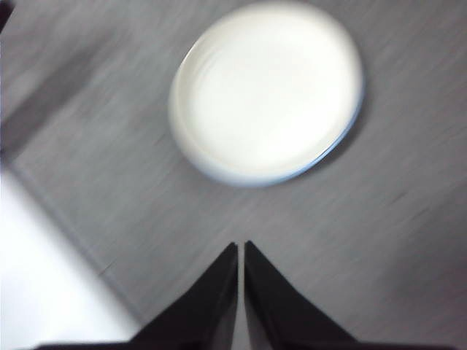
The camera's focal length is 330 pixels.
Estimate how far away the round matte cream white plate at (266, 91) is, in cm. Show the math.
Physical size ~ 24.9 cm
Edges: (194, 164), (337, 22)
Apparent size = sqrt((337 - 194)**2 + (164 - 22)**2) = 202 px
Depth = focal length * physical size / apparent size = 330 * 24.9 / 202 = 40.7 cm
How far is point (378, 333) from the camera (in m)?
0.287
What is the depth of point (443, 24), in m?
0.374
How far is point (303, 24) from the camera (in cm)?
39.7
